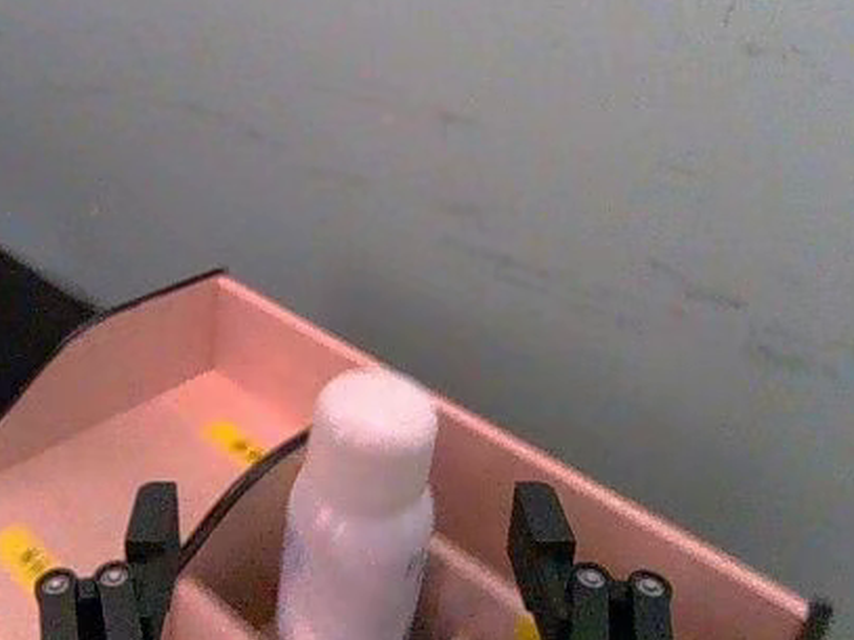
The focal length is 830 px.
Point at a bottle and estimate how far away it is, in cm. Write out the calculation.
Position in the image: (353, 531)
Endpoints: (285, 513), (433, 530)
Apparent span = √((433 − 285)² + (530 − 513)²) = 149 px
Real span ≈ 4.4 cm
Distance = focal length × real span ÷ apparent span = 830 × 4.4 ÷ 149 = 24.5 cm
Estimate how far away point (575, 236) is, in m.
0.360
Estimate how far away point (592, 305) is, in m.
0.364
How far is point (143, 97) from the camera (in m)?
0.524
